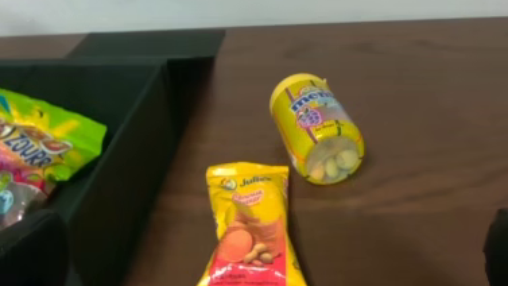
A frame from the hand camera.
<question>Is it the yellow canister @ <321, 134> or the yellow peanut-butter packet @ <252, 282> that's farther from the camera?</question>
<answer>I'd go with the yellow canister.</answer>
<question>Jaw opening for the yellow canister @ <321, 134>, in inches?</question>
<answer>Looks like 2.1 in.</answer>
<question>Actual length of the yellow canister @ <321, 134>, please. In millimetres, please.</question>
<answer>Around 95 mm long.</answer>
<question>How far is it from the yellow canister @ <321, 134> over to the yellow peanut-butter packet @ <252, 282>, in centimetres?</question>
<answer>The distance is about 11.0 cm.</answer>
